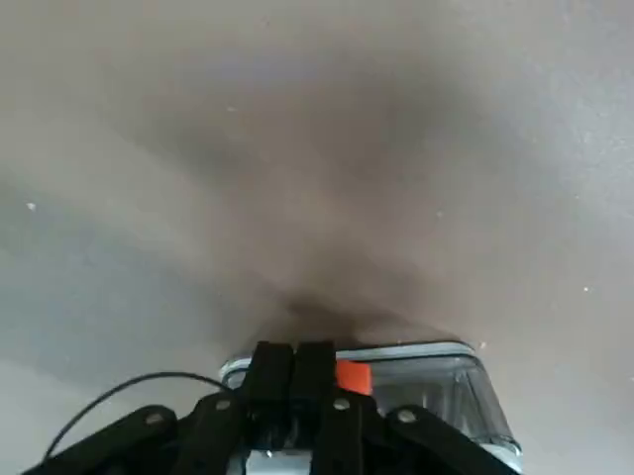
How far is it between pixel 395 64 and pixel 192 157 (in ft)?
0.237

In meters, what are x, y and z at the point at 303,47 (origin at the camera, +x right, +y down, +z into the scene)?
(-0.005, -0.056, 0.110)

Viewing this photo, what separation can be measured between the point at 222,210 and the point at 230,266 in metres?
0.027

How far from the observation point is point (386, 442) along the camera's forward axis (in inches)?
3.67

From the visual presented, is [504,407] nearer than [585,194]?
No

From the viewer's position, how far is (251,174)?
13.4cm

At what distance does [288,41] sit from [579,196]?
0.113 meters

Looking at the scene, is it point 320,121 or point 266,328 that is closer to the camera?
point 320,121

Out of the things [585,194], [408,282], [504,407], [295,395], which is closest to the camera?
[295,395]

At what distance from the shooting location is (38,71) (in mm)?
115

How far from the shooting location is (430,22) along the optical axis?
4.15 inches

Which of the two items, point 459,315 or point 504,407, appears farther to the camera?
point 504,407

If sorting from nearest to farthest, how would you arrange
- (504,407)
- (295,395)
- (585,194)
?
(295,395), (585,194), (504,407)

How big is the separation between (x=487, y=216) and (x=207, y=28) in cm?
11.2

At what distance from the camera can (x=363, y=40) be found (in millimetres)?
108

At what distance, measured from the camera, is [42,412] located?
22.6 cm

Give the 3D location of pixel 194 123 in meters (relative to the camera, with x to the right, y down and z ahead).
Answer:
(-0.041, -0.038, 0.123)

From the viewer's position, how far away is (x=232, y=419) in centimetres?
9.5

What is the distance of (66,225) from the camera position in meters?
0.148

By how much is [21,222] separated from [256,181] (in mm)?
95

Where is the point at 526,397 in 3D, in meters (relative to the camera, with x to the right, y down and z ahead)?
(0.113, 0.085, 0.208)

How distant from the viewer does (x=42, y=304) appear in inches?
6.83

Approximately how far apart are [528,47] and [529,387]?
0.172 metres
